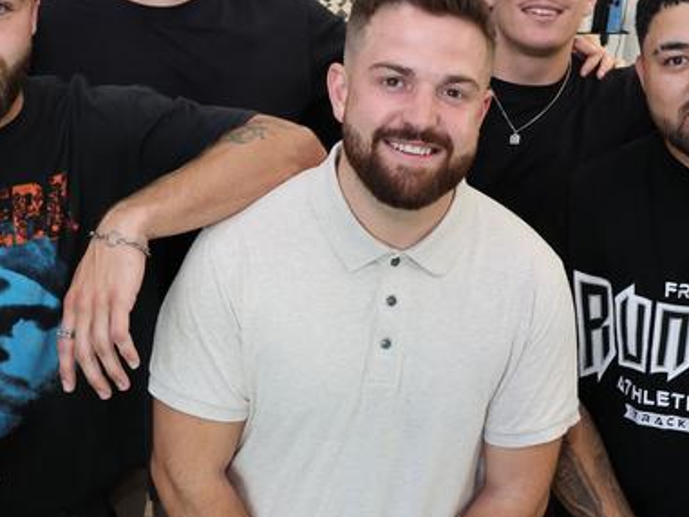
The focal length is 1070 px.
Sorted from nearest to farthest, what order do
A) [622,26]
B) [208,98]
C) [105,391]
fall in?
[105,391] → [208,98] → [622,26]

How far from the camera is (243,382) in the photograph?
4.96ft

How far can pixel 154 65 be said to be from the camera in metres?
2.05

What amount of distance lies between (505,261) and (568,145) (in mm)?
618

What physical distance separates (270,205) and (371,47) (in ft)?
0.88

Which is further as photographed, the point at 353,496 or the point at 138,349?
the point at 138,349

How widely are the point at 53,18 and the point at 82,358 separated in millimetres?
899

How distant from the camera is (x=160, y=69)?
2.05 metres

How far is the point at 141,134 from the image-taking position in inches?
68.1

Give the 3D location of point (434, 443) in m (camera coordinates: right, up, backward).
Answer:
(0.13, -0.26, -1.54)

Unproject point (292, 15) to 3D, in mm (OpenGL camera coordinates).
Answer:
(-108, 499, -2177)

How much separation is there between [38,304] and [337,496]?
0.56 meters

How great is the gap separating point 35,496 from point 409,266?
2.52 ft

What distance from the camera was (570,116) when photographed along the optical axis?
6.94 ft

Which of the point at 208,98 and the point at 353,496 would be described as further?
the point at 208,98

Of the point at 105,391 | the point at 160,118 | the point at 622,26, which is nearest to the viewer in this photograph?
the point at 105,391

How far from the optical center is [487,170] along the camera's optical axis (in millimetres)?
2089

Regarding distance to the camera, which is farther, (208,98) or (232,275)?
(208,98)

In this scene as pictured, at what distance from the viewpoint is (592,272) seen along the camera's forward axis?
1776 millimetres

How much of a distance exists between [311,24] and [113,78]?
434 mm

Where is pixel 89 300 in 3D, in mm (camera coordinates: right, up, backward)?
(-353, -59, -1482)

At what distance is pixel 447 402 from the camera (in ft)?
4.99

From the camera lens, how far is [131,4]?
6.85 ft
